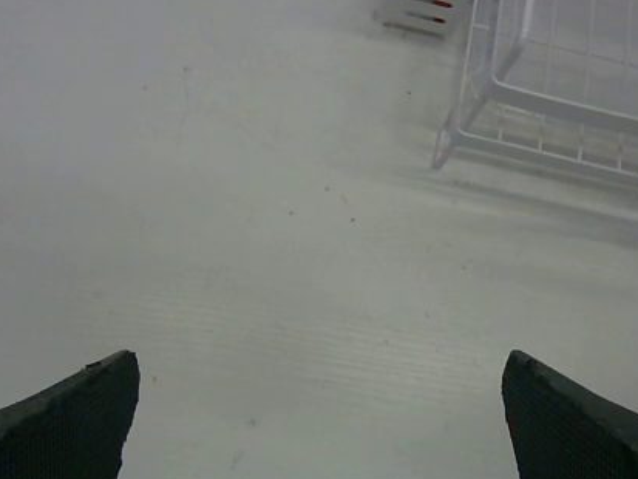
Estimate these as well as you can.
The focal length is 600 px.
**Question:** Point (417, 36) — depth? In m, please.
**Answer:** 0.435 meters

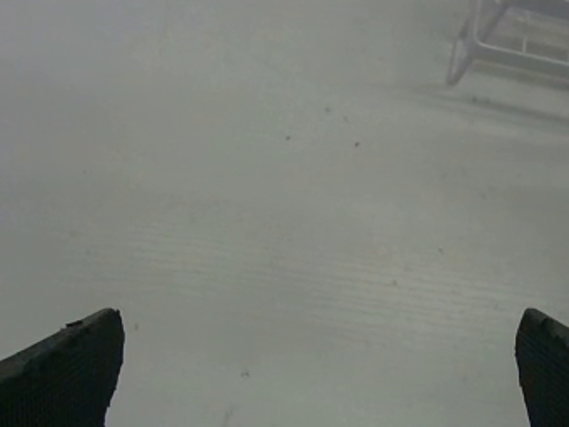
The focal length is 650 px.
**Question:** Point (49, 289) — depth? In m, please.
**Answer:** 0.347 meters

